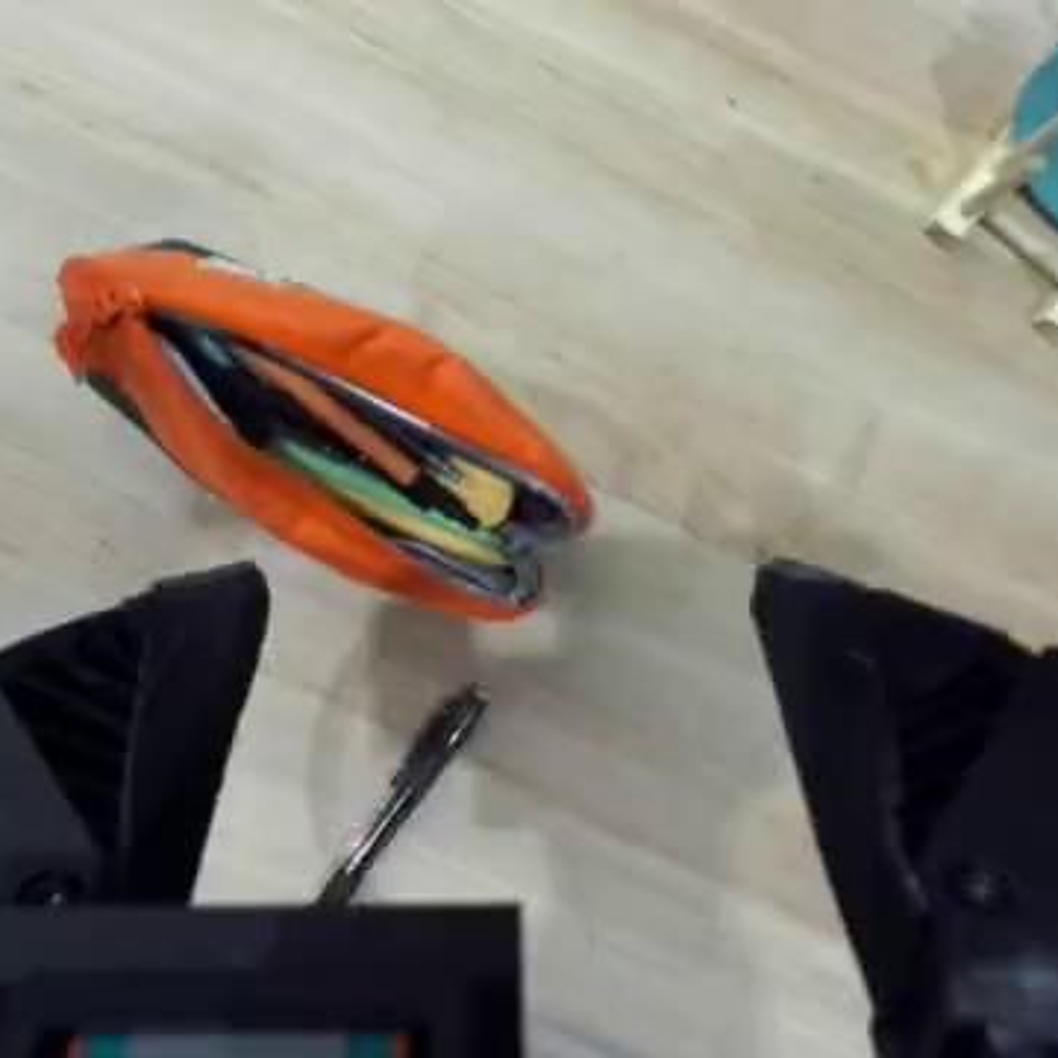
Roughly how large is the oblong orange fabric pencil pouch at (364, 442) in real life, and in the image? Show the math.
Actual span ≈ 21.4 cm
Endpoints: (63, 270), (543, 545)
Span in the image = sqrt((543 - 63)^2 + (545 - 270)^2) = 553 px
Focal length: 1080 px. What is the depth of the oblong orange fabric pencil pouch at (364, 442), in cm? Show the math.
Distance from the camera = focal length * actual span / span in the image = 1080 * 21.4 / 553 = 41.8 cm
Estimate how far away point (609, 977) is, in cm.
47.4
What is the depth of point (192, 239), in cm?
48.6
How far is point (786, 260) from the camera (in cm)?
49.8
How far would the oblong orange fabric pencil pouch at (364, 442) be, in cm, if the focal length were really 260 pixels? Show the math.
Distance from the camera = focal length * actual span / span in the image = 260 * 21.4 / 553 = 10.1 cm
